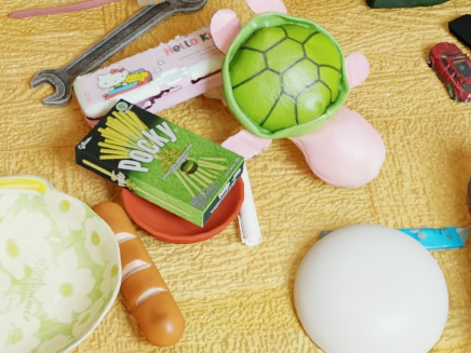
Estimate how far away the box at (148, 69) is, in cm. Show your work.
Edge pixels: (81, 112), (221, 54)
Real size ≈ 16.5 cm
Size in pixels = √((221 − 81)² + (112 − 54)²) = 152 px
Focal length ≈ 990 px
Depth = focal length × real size ÷ size in pixels = 990 × 16.5 ÷ 152 = 107.5 cm
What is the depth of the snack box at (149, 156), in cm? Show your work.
Edge pixels: (94, 125), (226, 194)
Real size ≈ 14.8 cm
Size in pixels = √((226 − 94)² + (194 − 125)²) = 149 px
Depth = focal length × real size ÷ size in pixels = 990 × 14.8 ÷ 149 = 98.3 cm
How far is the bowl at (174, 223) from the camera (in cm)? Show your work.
Edge pixels: (122, 206), (244, 194)
Real size ≈ 12.3 cm
Size in pixels = √((244 − 122)² + (206 − 194)²) = 123 px
Depth = focal length × real size ÷ size in pixels = 990 × 12.3 ÷ 123 = 99.0 cm
